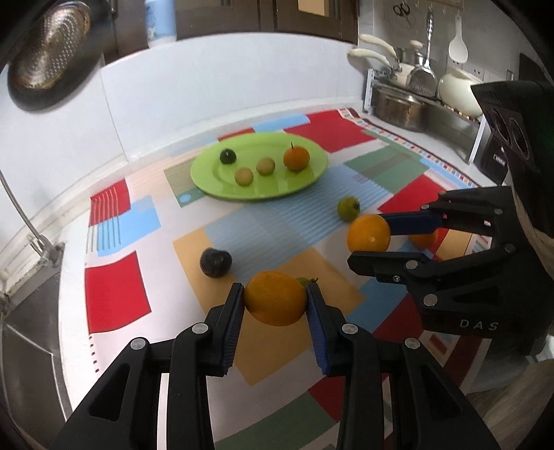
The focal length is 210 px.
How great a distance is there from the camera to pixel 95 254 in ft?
0.691

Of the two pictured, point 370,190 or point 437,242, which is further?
point 370,190

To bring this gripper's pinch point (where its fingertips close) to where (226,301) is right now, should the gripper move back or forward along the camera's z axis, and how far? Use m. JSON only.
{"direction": "back", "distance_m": 0.031}

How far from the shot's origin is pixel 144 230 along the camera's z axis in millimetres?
250

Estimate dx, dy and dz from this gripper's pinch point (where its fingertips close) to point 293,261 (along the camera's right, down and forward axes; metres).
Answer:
(0.019, -0.008, 0.079)

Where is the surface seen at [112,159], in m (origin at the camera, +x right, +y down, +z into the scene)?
(-0.312, -0.145, 0.303)

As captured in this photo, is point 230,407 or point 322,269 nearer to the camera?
point 230,407

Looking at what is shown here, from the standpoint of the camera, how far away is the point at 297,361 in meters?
0.144

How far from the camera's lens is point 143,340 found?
0.214ft

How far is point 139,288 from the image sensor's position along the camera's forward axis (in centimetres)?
19.0

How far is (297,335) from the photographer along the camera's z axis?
16.0 cm

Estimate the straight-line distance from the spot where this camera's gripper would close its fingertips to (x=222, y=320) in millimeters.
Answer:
51

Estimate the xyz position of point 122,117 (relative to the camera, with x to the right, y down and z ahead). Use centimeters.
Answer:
(-27.5, -21.4, 26.8)

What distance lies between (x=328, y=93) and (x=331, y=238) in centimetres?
50.5

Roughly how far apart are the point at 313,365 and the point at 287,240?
13.1cm

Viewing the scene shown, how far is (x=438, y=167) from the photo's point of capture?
351mm

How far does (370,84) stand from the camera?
1.651 ft

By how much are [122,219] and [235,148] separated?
0.772 feet

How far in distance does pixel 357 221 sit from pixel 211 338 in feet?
0.396

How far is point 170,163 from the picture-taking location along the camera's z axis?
355 millimetres

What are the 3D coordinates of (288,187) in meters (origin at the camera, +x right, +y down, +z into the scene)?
(0.019, -0.061, 0.269)

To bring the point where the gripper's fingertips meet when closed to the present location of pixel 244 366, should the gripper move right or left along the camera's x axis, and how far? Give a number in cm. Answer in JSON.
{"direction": "left", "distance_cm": 2.3}

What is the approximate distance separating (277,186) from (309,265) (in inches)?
4.92

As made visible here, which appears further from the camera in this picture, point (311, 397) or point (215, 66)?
point (215, 66)

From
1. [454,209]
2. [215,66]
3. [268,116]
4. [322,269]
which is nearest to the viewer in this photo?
[454,209]

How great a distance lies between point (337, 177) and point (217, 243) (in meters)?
0.203

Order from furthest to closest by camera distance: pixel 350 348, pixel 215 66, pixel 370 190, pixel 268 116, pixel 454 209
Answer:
pixel 268 116, pixel 215 66, pixel 370 190, pixel 454 209, pixel 350 348
